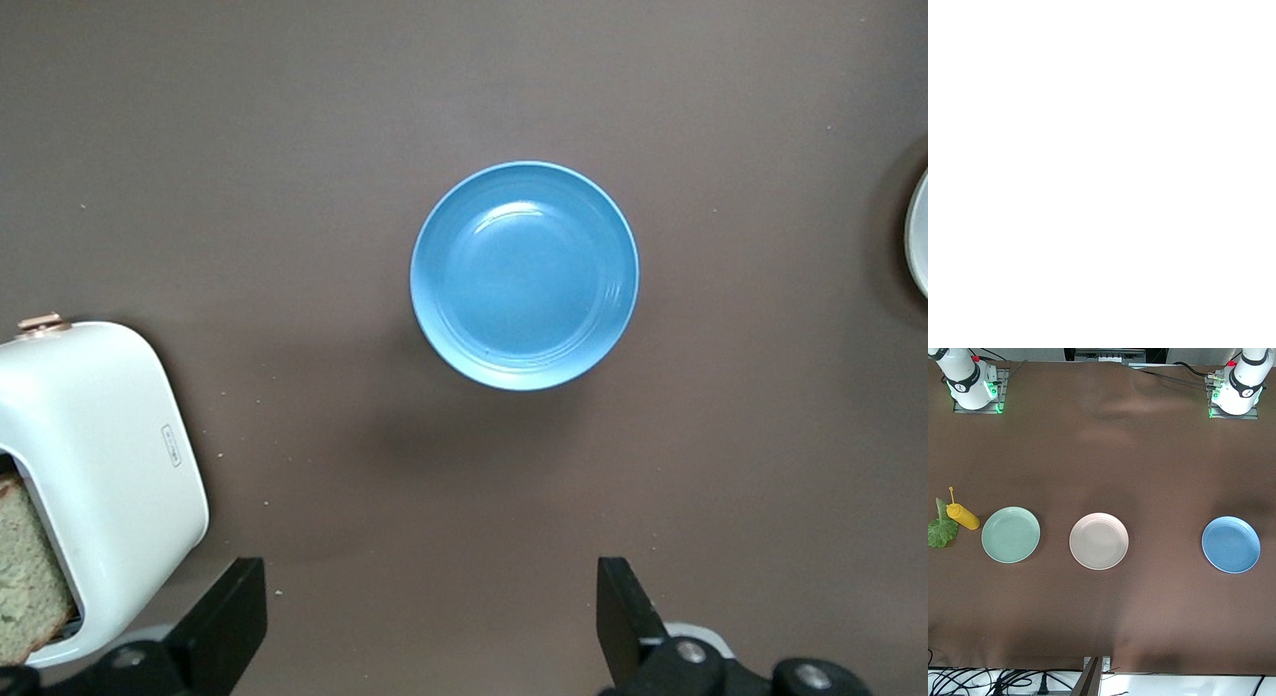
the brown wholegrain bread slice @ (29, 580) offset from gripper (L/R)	277 mm to the left
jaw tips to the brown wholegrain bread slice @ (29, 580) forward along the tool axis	192 mm
